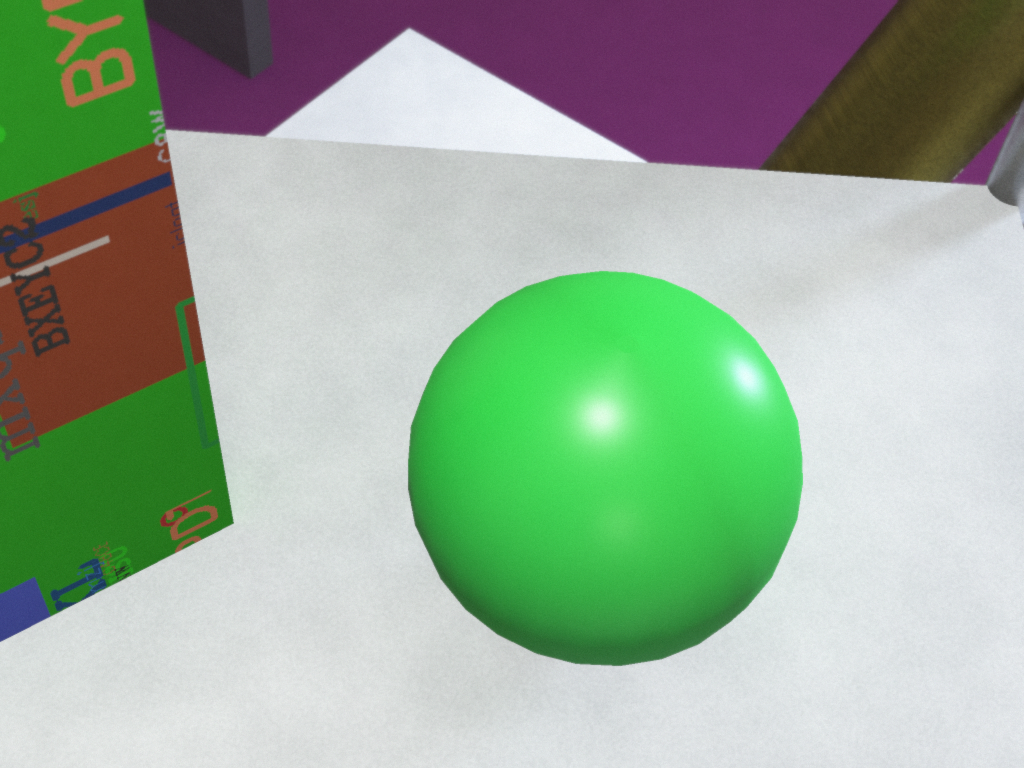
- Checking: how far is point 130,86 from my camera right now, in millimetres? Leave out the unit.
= 203
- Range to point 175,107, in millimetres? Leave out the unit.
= 2041
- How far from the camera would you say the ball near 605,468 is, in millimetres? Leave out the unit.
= 233
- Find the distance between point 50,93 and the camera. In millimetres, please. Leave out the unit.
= 196
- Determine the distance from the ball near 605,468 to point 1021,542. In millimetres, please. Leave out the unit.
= 121
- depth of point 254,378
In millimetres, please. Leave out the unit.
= 323
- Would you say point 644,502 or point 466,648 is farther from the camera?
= point 466,648
